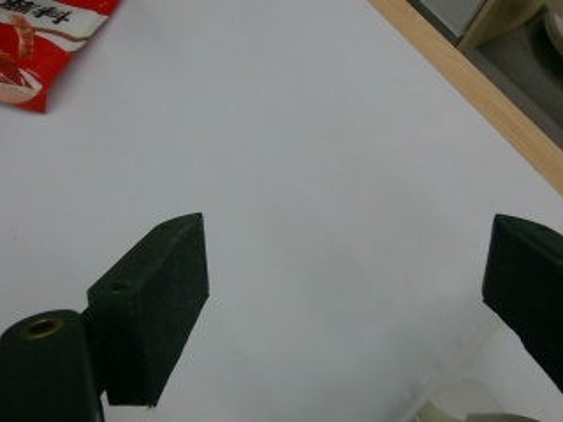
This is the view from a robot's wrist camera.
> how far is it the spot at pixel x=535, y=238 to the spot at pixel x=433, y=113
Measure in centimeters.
They're about 34.2 cm apart.
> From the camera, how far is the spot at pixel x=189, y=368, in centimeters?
24.1 cm, roughly.
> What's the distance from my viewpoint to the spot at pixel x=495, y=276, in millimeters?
Around 88 mm.
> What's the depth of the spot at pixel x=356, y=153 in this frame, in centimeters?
Around 34.3 cm.
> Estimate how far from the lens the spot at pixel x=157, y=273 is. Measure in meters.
0.074 m or so.
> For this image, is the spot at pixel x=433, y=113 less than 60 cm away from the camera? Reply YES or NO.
YES.
